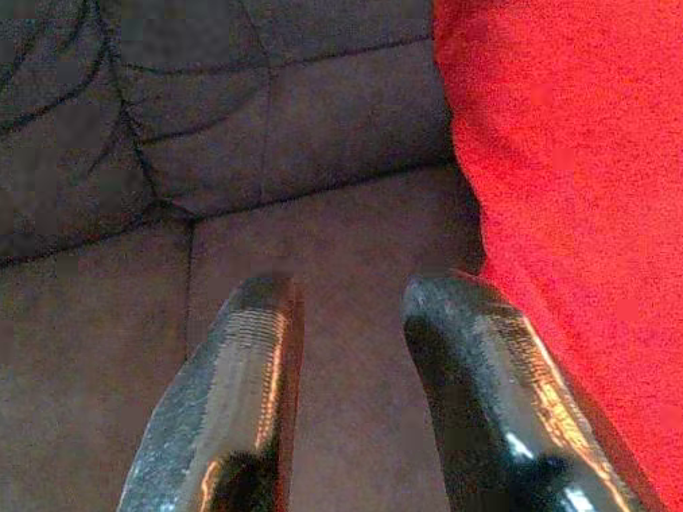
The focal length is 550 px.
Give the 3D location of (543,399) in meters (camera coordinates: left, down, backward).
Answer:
(-0.023, 0.016, -0.061)

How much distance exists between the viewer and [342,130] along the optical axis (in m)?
0.497

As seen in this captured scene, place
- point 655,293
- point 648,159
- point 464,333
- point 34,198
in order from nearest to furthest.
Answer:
1. point 464,333
2. point 655,293
3. point 648,159
4. point 34,198

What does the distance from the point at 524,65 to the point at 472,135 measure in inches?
2.51

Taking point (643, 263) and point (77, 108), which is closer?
point (643, 263)

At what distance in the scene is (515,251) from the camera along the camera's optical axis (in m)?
0.321

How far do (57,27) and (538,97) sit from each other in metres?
0.385

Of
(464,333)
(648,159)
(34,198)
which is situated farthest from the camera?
(34,198)

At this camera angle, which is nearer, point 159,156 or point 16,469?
point 16,469

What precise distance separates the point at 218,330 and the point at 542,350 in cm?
4.1

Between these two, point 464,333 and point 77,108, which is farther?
point 77,108

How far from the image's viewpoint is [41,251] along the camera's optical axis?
0.507m

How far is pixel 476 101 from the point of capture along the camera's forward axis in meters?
0.420

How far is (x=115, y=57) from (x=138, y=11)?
0.044 m

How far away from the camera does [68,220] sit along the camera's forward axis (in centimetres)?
50.2

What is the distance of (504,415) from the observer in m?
0.061

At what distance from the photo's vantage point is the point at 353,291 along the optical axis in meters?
0.422

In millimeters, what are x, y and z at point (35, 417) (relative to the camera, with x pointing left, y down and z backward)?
(219, 116, -381)

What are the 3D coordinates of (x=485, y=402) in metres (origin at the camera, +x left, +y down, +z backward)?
(-0.017, 0.017, -0.064)

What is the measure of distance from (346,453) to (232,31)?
349 millimetres

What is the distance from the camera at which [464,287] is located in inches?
3.21

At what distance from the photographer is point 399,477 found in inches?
12.59
